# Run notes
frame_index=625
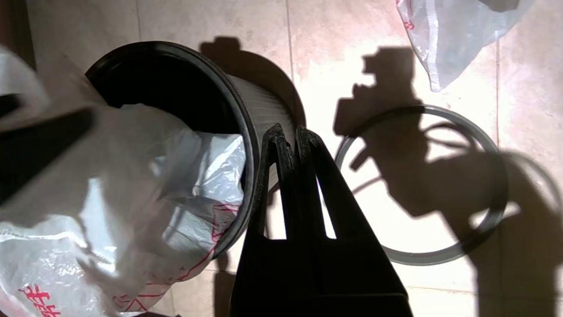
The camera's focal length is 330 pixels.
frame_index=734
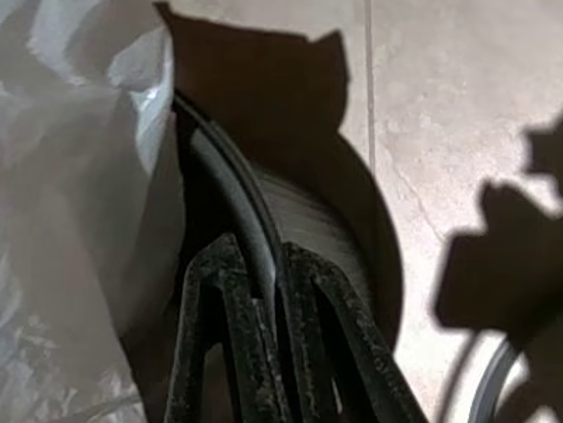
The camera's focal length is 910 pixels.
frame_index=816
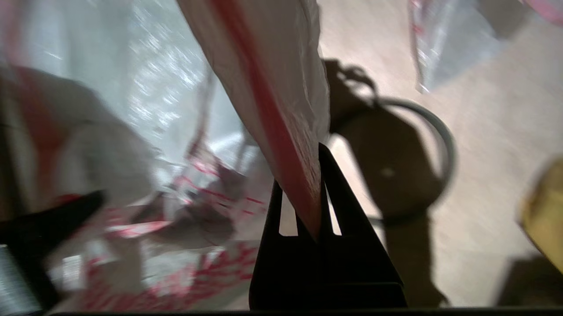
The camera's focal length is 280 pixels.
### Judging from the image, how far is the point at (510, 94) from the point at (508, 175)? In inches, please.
6

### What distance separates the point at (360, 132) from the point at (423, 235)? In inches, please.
10

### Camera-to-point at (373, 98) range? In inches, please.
20

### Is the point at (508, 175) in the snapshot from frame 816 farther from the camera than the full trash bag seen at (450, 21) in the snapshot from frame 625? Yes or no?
Yes.

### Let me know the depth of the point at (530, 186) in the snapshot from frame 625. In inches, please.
19

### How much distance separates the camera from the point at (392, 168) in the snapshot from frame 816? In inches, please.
22

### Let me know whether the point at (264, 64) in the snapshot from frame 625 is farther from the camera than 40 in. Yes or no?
No.

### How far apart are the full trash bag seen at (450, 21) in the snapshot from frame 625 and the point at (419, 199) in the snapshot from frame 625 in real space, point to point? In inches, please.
10

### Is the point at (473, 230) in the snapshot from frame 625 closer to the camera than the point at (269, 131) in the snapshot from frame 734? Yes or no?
Yes.

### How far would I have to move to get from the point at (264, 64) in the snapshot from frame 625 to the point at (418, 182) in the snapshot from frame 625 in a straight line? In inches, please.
13

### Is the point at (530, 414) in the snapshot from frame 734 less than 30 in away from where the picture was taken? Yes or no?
Yes.

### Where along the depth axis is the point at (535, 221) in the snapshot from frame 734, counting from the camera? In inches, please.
22

